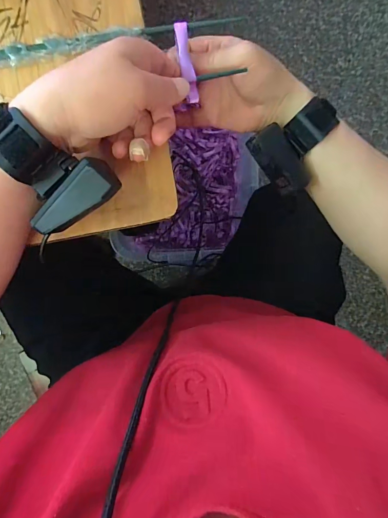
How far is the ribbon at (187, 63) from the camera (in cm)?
28.6
